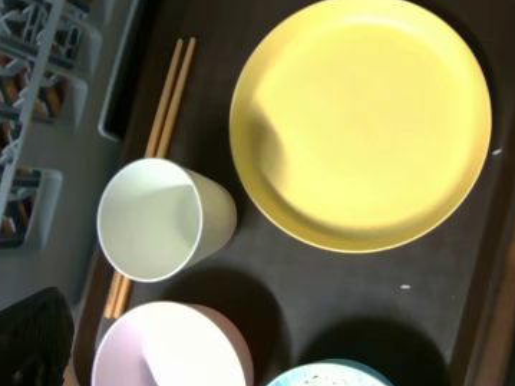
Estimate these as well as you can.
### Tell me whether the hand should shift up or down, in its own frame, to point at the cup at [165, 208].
down

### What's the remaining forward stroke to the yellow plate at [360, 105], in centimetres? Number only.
26.2

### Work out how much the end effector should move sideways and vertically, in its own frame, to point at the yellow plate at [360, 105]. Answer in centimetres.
right: 4.8 and down: 3.5

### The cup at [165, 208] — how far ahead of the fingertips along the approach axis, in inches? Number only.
9.0

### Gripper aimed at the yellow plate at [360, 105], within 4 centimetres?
no

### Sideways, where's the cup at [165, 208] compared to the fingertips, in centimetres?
left: 9.8

